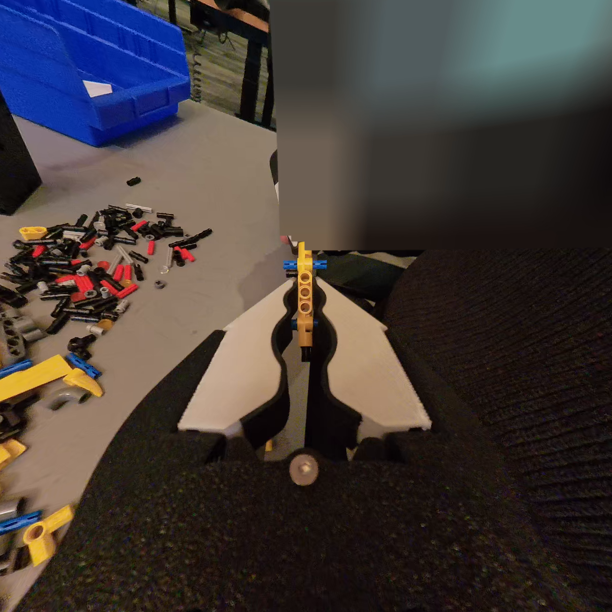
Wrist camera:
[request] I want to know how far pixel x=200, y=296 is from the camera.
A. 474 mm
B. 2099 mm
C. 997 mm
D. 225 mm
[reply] D.
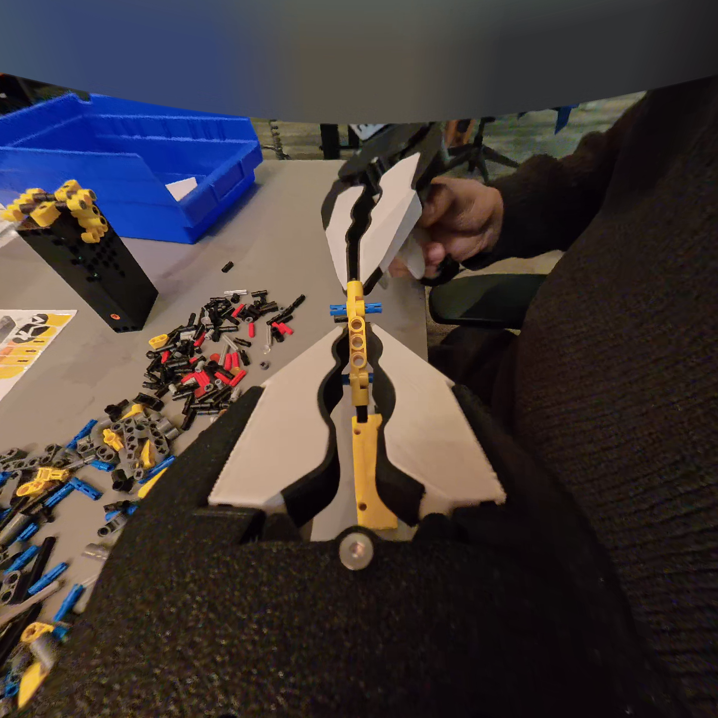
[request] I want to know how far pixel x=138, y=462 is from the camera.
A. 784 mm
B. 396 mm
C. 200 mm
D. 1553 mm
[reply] C.
